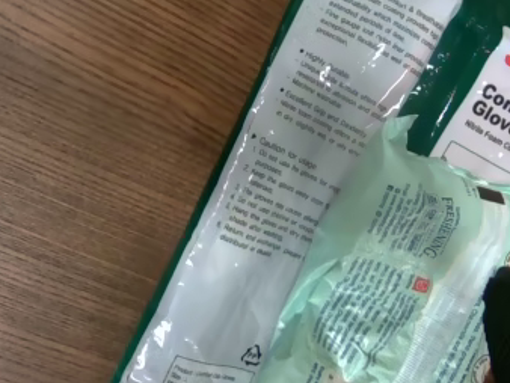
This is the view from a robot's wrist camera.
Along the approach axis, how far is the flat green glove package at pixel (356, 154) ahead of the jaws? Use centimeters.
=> 8.9 cm
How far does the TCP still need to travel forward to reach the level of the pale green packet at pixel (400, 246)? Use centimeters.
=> 4.9 cm
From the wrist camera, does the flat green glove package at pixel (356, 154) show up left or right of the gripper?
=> right
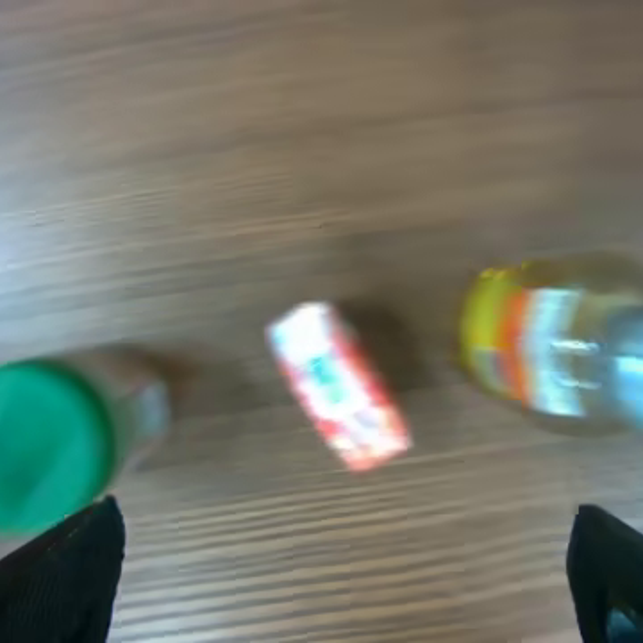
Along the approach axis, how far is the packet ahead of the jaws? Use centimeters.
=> 13.7 cm
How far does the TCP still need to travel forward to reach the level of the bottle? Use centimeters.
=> 6.3 cm
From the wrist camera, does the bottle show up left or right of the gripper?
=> right
